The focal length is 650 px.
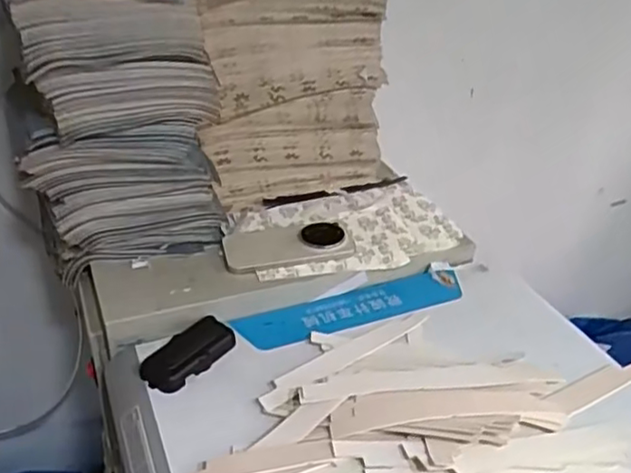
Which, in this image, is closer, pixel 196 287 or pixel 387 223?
pixel 196 287

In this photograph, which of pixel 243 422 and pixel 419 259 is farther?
pixel 419 259

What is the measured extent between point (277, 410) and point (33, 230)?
1.820 ft

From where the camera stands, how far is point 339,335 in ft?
2.442

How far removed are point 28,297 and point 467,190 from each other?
0.831 m

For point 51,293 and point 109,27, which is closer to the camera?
point 109,27

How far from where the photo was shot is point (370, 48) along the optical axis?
2.907ft

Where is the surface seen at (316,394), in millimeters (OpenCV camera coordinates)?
(1, 157, 645)

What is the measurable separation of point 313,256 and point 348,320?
91 mm

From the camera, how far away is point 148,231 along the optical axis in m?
0.785

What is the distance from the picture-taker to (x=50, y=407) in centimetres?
115.6

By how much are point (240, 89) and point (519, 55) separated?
588mm

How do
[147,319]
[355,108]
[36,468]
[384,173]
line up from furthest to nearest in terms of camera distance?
[36,468]
[384,173]
[355,108]
[147,319]

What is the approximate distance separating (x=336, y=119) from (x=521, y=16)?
0.458 metres

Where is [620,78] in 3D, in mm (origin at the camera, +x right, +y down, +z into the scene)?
(603, -313, 1337)

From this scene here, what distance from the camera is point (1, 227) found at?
98.5 cm

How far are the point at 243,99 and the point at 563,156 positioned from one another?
86.0cm

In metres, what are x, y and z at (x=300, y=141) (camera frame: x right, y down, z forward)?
(-0.021, -0.128, 0.887)

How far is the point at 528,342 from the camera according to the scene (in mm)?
722

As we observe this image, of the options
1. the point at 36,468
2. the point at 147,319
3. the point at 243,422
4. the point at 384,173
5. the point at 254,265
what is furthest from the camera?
the point at 36,468

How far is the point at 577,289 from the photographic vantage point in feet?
5.484

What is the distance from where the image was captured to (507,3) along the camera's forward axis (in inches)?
42.56

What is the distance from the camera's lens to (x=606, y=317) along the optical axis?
1720 millimetres
